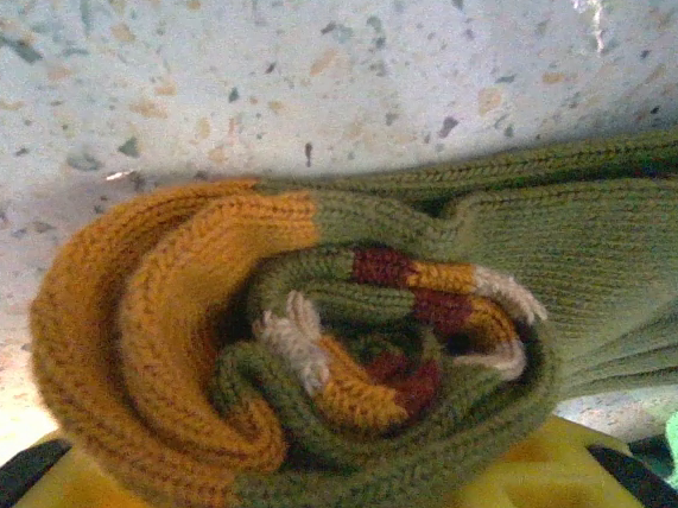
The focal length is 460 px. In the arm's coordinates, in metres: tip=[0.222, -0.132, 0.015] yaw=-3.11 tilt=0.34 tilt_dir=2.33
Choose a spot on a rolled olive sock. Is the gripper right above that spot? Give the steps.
Rolled olive sock: pixel (297, 355)
Going straight down, the gripper lands at: (316, 356)
Gap right in the picture ~ -0.006 m
Gap up in the picture ~ 0.033 m
Picture right, in the arm's axes = (cos(yaw), sin(yaw)) = (cos(-3.11), sin(-3.11)) = (-1.000, -0.032)
Picture up, in the arm's axes = (-sin(yaw), cos(yaw)) = (0.032, -1.000)
Move = gap right * picture right + gap up * picture up = -0.006 * (-1.000, -0.032) + 0.033 * (0.032, -1.000) = (0.007, -0.033) m
Target = tip + move = (0.222, -0.132) + (0.007, -0.033) = (0.229, -0.165) m
Length of the move = sqrt(0.007**2 + (-0.033)**2) = 0.034 m
Lined up (within 0.02 m)? 0.034 >= 0.02, so no
